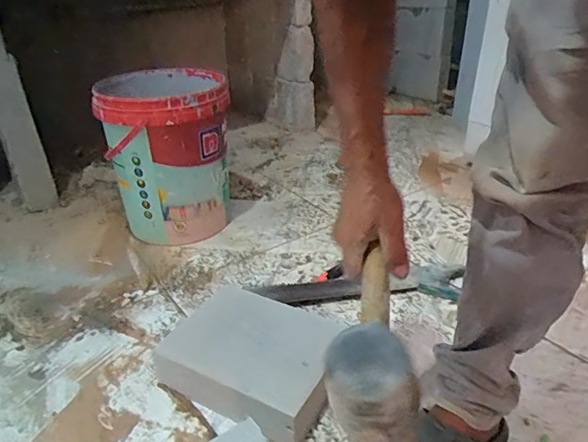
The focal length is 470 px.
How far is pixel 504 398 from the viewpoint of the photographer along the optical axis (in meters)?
0.610

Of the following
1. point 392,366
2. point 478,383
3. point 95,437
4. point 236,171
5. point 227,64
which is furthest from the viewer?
point 227,64

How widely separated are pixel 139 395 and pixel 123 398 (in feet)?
0.080

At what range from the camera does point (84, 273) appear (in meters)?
1.091

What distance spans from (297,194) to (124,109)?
57.5 centimetres

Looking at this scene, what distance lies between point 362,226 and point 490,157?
0.201 m

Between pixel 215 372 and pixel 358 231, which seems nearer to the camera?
pixel 358 231

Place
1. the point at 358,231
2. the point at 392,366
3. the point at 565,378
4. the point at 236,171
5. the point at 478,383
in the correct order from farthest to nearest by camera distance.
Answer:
the point at 236,171, the point at 565,378, the point at 478,383, the point at 358,231, the point at 392,366

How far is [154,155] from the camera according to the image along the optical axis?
102.2cm

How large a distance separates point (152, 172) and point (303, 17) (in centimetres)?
92.8

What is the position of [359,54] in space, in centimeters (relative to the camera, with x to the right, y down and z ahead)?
(6.4, -16.2, 45.8)

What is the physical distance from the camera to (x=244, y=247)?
1.135 meters

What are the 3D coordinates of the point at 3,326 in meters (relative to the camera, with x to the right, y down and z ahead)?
(-0.551, 0.200, 0.881)

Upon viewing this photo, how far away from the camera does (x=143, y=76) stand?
46.91 inches

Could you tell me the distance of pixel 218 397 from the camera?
0.727m

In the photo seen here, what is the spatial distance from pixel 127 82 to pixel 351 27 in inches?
34.60

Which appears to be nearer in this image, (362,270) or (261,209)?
(362,270)

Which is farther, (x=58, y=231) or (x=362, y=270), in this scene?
(x=58, y=231)

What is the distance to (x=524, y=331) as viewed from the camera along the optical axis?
555 millimetres

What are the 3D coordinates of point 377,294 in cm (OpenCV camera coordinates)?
(7.9, 6.9, 44.0)

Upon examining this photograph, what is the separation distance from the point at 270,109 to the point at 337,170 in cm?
52.7

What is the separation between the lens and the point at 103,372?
792 millimetres

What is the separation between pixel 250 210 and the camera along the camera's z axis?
129.5 cm
